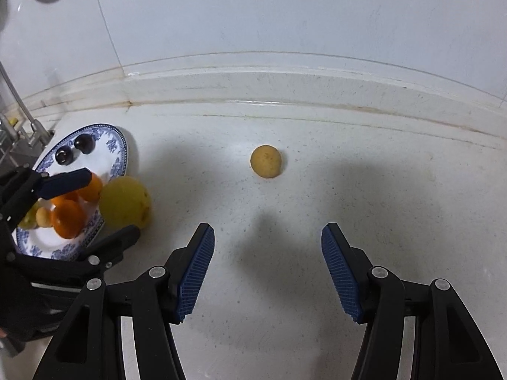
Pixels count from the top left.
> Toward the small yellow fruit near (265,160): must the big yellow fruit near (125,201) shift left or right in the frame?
right
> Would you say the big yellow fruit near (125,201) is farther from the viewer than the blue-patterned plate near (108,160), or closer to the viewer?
closer
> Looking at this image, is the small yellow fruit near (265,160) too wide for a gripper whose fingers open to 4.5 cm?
nope
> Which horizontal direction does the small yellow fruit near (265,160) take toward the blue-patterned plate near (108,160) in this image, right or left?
left
